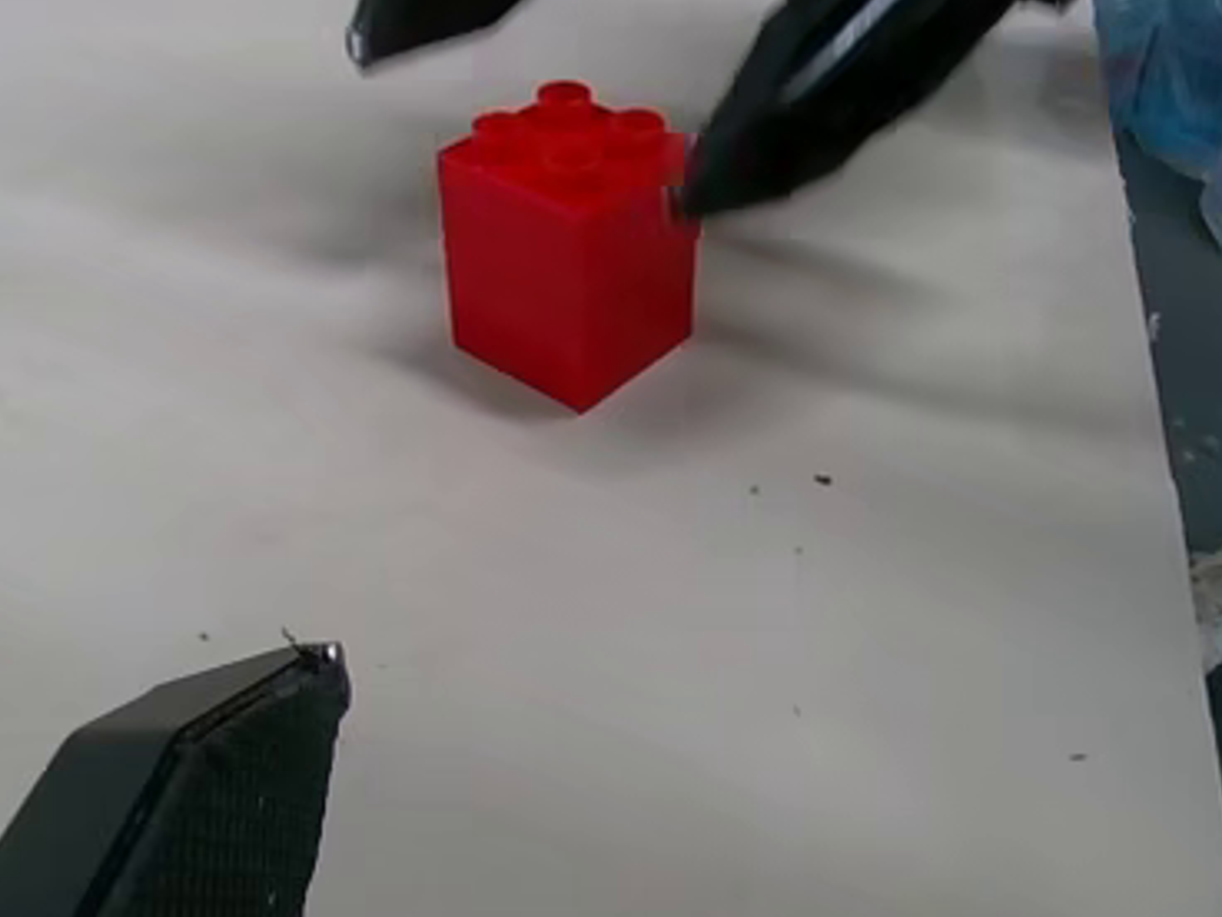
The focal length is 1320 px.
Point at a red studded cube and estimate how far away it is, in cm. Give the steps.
Location: (569, 254)
Edge pixels: (558, 85), (583, 409)
Apparent span = √((583 - 558)² + (409 - 85)²) = 325 px
Actual span ≈ 5.4 cm
Distance = focal length × actual span / apparent span = 1320 × 5.4 / 325 = 21.9 cm
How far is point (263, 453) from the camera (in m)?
0.214
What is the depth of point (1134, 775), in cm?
17.4
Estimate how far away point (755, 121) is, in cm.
18.1
